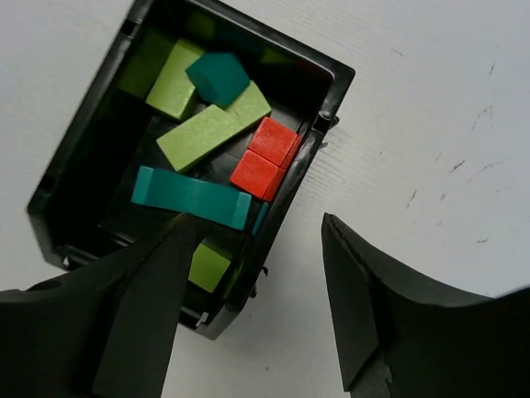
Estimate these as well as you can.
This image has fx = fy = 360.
how far left or right do the fingers have to go to be in line with the black bin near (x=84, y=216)
Measure in inches. Answer in a sentence.
I'd say 4.4 inches left.
Determine whether the teal bar near (x=159, y=188) is within 6 inches of the end-effector fingertips.
yes
how far forward along the gripper's axis is the teal cube near (x=219, y=76) relative to the finger tips
Measure in inches. Tell me briefly.
About 4.3 inches along the axis.
Is the gripper's aim off the teal cube near (x=219, y=76) by no more than 1.6 inches?
yes
